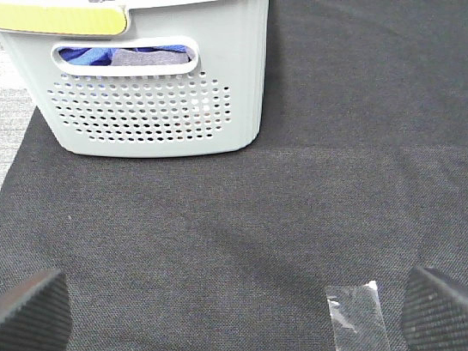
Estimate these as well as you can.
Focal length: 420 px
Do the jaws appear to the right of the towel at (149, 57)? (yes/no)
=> Yes
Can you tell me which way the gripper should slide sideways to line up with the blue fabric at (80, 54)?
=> Left
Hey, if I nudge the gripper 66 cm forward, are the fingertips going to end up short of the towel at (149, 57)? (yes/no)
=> No
